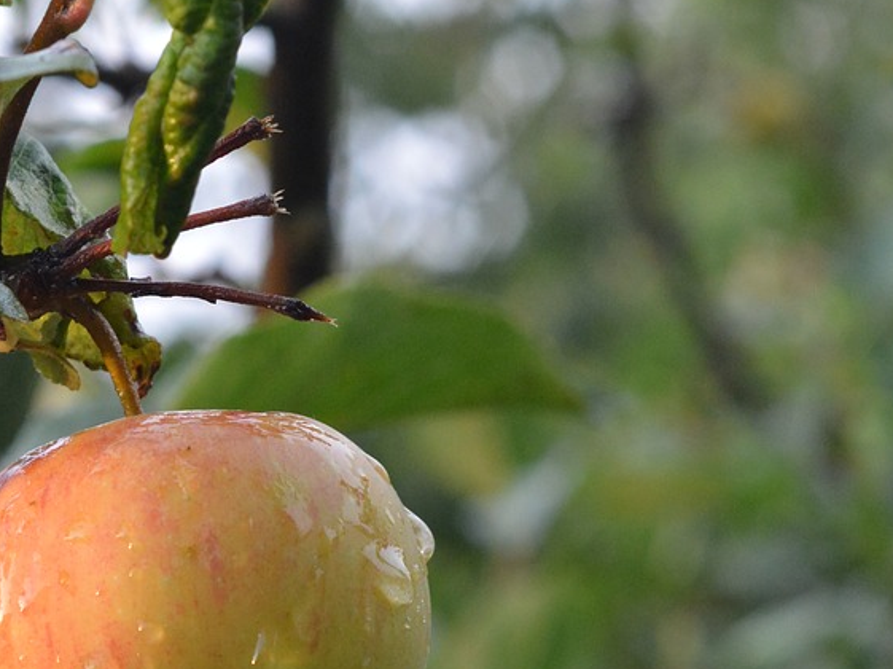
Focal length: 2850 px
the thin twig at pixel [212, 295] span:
3.7 cm
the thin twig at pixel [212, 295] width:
0.3 cm
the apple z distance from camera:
41.7 cm
